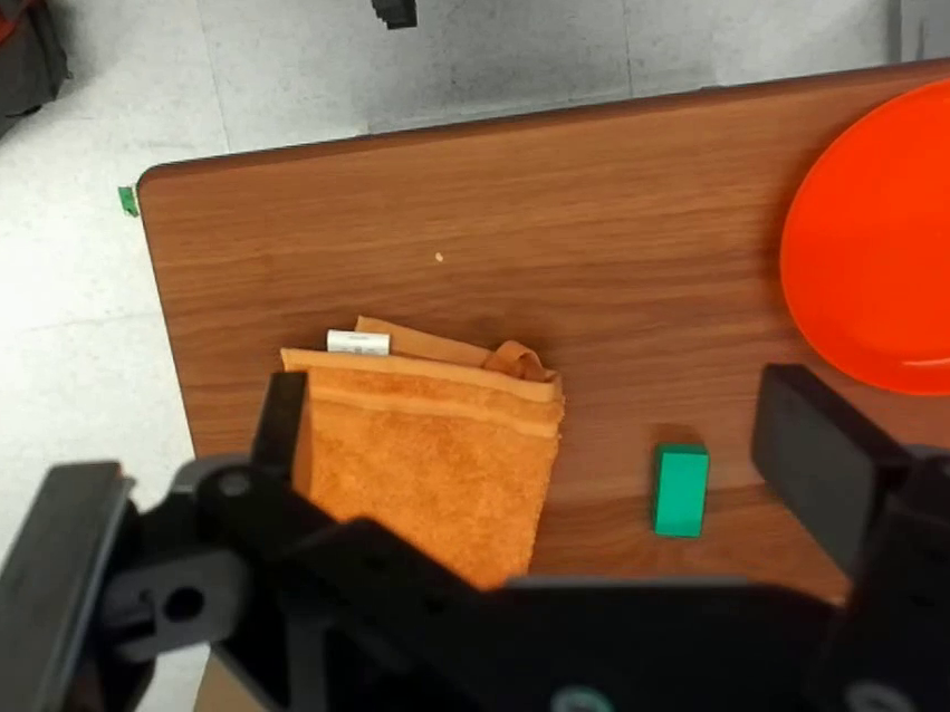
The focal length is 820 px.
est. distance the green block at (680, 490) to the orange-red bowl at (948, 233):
22 cm.
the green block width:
4 cm.
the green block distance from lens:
53 cm.
